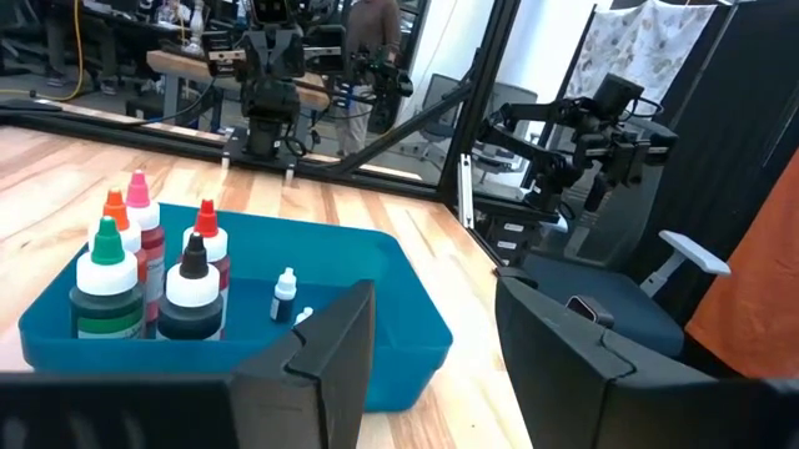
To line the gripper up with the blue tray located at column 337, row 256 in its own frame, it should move 8.0 cm to the left and 12.0 cm down.
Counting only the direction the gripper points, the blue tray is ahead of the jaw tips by 29.8 cm.
